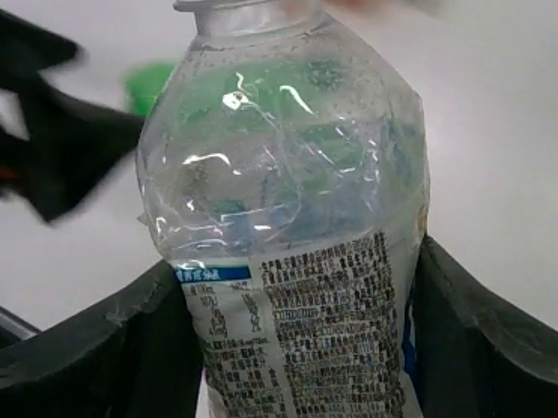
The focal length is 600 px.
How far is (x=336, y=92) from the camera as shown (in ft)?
0.354

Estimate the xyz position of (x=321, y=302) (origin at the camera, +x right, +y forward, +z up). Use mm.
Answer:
(8, 110, -17)

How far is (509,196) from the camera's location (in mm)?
392

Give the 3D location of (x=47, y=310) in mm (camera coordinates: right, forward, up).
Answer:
(-194, 527, -85)

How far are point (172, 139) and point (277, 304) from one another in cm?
3.6

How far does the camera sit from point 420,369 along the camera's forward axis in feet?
0.225

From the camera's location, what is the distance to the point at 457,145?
40.5 cm

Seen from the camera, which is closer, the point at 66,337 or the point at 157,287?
the point at 66,337

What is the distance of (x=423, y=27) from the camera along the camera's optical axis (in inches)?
16.28

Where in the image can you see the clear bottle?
[286,256]

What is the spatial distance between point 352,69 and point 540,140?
1.046ft

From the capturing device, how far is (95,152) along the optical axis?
1.077 ft

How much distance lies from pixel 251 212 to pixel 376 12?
1.176 ft

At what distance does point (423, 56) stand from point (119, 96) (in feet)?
0.829

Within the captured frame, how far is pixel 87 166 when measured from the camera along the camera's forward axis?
0.327 meters

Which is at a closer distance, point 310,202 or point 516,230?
point 310,202

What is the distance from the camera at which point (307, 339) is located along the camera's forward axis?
111mm

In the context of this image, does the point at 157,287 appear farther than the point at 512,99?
No
